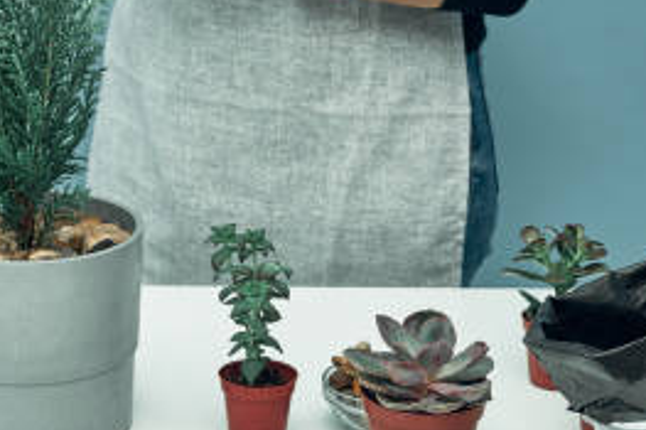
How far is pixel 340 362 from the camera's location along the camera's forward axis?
3.89 ft

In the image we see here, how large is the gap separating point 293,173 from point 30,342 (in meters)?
0.74

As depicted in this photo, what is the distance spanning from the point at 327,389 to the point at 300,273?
613 millimetres

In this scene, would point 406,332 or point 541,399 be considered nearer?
point 406,332

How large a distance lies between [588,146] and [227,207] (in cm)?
84

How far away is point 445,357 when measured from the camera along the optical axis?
40.2 inches

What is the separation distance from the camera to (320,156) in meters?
1.73

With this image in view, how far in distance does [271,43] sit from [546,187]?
822mm

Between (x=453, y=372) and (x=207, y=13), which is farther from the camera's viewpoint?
(x=207, y=13)

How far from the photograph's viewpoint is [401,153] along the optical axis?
1.74 m

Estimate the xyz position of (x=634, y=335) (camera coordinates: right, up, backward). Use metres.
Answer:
(0.22, -0.08, -1.06)

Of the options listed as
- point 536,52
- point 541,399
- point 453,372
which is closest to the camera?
point 453,372

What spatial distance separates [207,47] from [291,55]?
0.10 m

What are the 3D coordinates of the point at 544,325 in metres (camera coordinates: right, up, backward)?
(0.15, -0.08, -1.03)

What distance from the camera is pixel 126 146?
5.99ft

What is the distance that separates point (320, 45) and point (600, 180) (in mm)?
852

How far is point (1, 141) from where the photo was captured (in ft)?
3.41

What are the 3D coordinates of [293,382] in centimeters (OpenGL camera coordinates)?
(-2, -12, -109)

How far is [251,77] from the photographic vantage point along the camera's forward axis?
1.71 m

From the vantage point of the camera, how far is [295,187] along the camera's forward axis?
68.4 inches

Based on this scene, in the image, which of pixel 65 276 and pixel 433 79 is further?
pixel 433 79

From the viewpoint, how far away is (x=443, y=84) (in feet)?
5.67

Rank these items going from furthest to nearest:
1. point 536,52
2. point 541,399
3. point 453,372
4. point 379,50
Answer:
point 536,52
point 379,50
point 541,399
point 453,372
